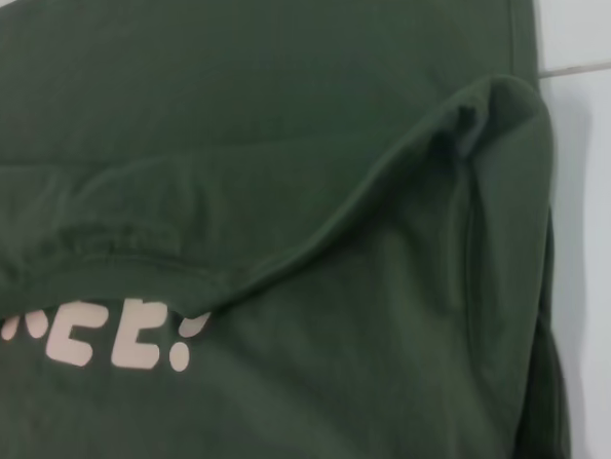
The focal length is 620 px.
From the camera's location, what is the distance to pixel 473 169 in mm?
282

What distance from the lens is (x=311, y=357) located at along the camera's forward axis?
27.1cm

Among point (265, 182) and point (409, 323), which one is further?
point (265, 182)

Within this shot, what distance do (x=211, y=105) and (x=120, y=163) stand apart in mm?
66

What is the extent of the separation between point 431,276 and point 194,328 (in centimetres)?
11.7

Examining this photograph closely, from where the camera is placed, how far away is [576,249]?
0.251m

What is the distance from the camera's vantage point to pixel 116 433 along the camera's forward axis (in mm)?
291

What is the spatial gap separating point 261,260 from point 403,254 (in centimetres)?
7.2

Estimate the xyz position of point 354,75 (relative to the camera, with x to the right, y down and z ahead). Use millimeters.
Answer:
(27, -84, 339)

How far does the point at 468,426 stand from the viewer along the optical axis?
231 mm

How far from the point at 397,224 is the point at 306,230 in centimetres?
4.6

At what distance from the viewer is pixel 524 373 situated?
0.754 ft

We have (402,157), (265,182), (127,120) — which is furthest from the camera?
(127,120)

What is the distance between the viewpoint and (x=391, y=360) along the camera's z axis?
25.6 cm

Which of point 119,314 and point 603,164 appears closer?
point 603,164

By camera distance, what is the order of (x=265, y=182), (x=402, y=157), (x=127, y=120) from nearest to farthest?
(x=402, y=157)
(x=265, y=182)
(x=127, y=120)

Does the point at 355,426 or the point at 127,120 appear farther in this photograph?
the point at 127,120

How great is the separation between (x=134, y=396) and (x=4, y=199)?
18.5 centimetres

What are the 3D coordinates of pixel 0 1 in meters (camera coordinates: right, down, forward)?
(-0.258, -0.193, 0.533)

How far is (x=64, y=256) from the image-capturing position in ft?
1.180

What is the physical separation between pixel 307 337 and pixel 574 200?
0.127 metres

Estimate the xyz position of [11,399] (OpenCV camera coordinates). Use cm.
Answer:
(-15.1, 8.8, 32.3)

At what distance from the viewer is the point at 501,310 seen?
0.247 m
